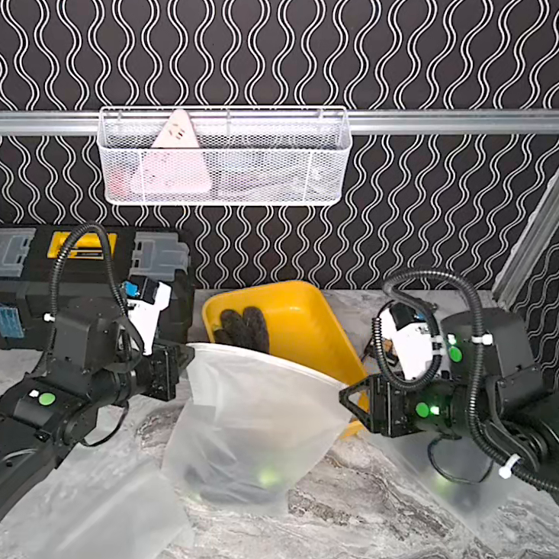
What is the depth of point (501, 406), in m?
0.501
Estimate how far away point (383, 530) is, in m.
0.905
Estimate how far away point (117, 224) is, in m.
1.136
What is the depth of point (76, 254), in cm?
105.2
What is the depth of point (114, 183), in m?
0.910
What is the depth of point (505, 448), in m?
0.482
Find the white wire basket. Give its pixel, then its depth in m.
(156, 155), 0.917 m
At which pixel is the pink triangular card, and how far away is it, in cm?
(174, 164), 88.0 cm
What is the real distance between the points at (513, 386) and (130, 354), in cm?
39.9
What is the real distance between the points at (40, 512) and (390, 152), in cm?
86.8
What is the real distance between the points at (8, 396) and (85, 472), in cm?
43.3
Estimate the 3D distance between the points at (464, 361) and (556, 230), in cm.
76.3
